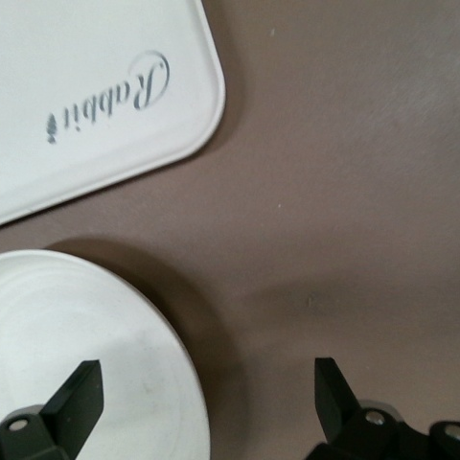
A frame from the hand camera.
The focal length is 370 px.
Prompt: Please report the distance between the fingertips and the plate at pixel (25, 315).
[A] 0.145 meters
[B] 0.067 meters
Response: [A] 0.145 meters

